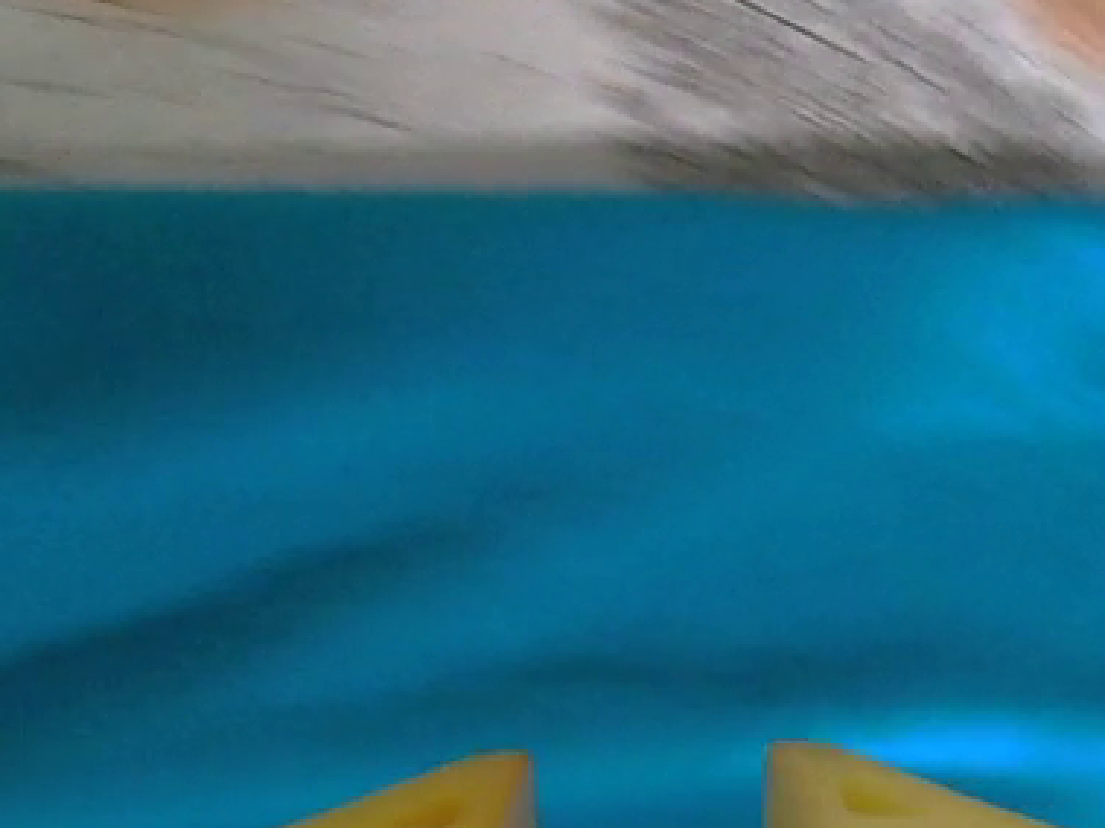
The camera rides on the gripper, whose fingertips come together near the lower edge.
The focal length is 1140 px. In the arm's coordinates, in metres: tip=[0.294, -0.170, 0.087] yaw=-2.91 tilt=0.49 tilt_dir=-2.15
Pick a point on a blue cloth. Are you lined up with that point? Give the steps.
Blue cloth: pixel (622, 479)
Spot straight below the gripper: (470, 585)
Offset right in the image ≈ 0.023 m
Offset up in the image ≈ 0.013 m
Image right, in the arm's axes = (cos(yaw), sin(yaw)) = (cos(-2.91), sin(-2.91)) = (-0.973, -0.230)
Image up, in the arm's axes = (-sin(yaw), cos(yaw)) = (0.230, -0.973)
Move = offset right × image right + offset up × image up = 0.023 × (-0.973, -0.230) + 0.013 × (0.230, -0.973) = (-0.019, -0.018) m
Target = tip + move = (0.294, -0.170) + (-0.019, -0.018) = (0.275, -0.188) m
Distance to move = √((-0.019)² + (-0.018)²) = 0.026 m
Lined up (within 0.02 m)? 0.026 ≥ 0.02, so no
